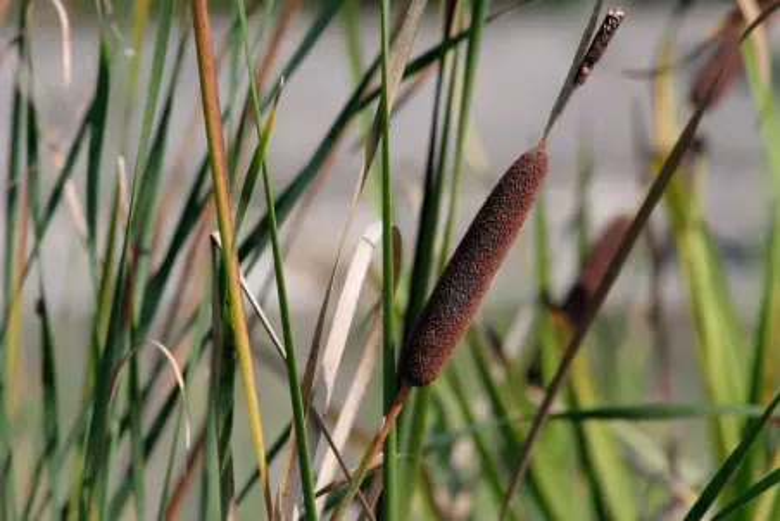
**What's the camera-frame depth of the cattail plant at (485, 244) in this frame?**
Looks like 1.053 m.

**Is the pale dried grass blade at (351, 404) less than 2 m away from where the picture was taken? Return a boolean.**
True

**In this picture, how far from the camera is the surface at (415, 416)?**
Roughly 1.249 m from the viewpoint.

